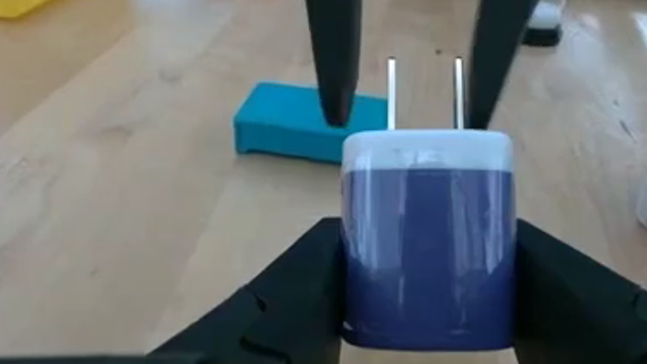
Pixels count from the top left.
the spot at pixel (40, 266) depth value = 6.9 inches
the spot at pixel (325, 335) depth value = 3.2 inches
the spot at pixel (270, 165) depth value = 8.7 inches
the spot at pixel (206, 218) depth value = 7.7 inches
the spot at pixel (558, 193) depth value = 8.5 inches
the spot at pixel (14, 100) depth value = 9.8 inches
